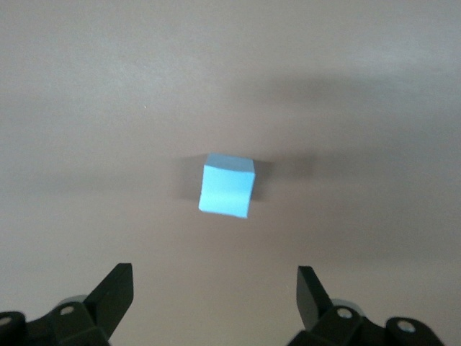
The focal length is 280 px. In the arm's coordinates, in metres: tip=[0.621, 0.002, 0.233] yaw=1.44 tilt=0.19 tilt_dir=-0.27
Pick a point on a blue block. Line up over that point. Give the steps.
Blue block: at (227, 182)
Spot straight below the gripper: (227, 187)
Error right in the picture ≈ 0.001 m
Error up in the picture ≈ 0.007 m
Picture right, in the arm's axes = (cos(yaw), sin(yaw)) = (cos(1.44), sin(1.44)) = (0.130, 0.991)
Picture up, in the arm's axes = (-sin(yaw), cos(yaw)) = (-0.991, 0.130)
Move = error right × picture right + error up × picture up = 0.001 × (0.130, 0.991) + 0.007 × (-0.991, 0.130) = (-0.007, 0.002) m
Target = tip + move = (0.621, 0.002) + (-0.007, 0.002) = (0.614, 0.004) m
Length of the move = √((-0.007)² + 0.002²) = 0.007 m
Lined up before the move (within 0.02 m)? 0.007 < 0.02, so yes
